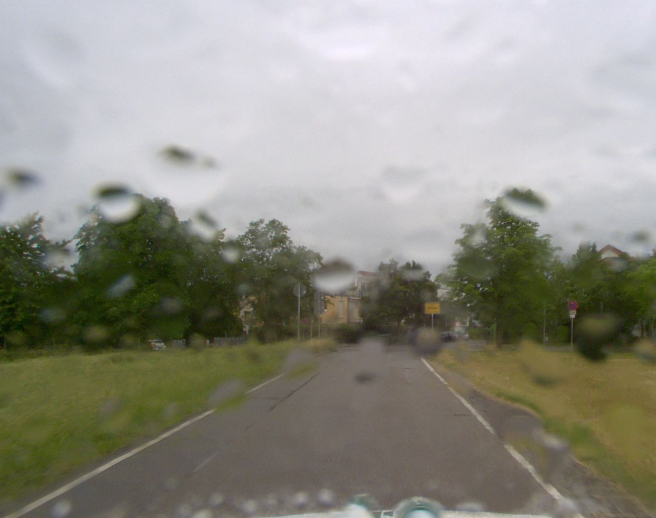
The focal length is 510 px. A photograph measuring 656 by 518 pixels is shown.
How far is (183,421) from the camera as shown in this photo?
853 cm

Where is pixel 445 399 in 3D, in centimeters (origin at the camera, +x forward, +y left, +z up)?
(937, -226, -263)

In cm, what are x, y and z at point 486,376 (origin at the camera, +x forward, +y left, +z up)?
(1289, -420, -304)

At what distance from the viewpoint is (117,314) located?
3171cm

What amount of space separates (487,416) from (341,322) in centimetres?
4780

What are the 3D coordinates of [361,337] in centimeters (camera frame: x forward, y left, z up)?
(5487, -380, -841)

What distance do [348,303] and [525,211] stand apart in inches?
1393

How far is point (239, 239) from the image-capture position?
40333 millimetres

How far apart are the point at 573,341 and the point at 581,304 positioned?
776 cm

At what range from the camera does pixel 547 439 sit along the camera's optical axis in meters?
6.13

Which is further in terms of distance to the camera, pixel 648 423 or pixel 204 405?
pixel 204 405

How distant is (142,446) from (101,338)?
94.3 ft

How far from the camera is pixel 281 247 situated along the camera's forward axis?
3894cm

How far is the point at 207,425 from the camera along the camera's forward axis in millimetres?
7713

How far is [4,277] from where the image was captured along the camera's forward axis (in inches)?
1223

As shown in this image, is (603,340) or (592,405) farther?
(603,340)

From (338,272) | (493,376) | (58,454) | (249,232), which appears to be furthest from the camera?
(338,272)

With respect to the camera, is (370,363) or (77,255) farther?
(77,255)

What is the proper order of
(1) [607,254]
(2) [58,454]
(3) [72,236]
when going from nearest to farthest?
(2) [58,454]
(3) [72,236]
(1) [607,254]

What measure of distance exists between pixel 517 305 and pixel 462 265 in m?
4.65

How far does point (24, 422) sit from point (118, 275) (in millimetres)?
27633

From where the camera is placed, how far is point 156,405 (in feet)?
29.1

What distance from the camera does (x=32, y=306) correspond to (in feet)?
101
